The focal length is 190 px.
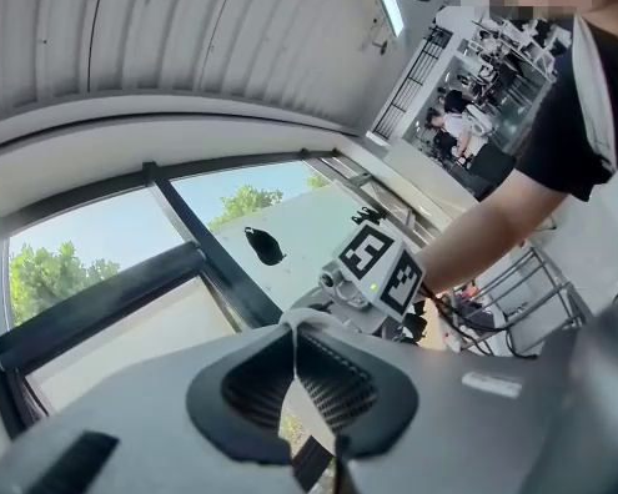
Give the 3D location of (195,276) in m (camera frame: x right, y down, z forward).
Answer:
(-0.443, 0.122, 0.662)

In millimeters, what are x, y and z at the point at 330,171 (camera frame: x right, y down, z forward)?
(243, -825, 1974)

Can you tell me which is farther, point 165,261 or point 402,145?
point 402,145

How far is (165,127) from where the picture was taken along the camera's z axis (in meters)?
0.728

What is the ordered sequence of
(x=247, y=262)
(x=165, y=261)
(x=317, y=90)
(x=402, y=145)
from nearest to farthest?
(x=165, y=261), (x=247, y=262), (x=317, y=90), (x=402, y=145)

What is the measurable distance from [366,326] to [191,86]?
61.87 inches

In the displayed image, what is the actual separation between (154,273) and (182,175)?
0.744 meters

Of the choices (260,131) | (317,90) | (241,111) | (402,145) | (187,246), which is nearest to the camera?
(187,246)

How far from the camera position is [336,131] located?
8.305 feet

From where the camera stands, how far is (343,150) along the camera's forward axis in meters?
2.667

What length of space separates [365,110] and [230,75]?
3015 millimetres

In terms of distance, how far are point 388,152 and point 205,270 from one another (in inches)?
105.29

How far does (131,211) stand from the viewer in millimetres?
704

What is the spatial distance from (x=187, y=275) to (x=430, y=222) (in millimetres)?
2913

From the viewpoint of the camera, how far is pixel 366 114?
313.3 centimetres

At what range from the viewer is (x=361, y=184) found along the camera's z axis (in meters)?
2.277

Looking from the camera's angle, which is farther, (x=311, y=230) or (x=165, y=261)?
(x=311, y=230)

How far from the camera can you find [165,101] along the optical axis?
2.242ft

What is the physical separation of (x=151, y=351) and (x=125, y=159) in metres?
0.947

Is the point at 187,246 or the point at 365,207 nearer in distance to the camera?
the point at 187,246

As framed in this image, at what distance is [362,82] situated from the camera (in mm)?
2393

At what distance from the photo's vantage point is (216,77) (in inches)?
37.14

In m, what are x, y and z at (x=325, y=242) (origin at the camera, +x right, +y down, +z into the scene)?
(0.106, -0.028, 1.226)
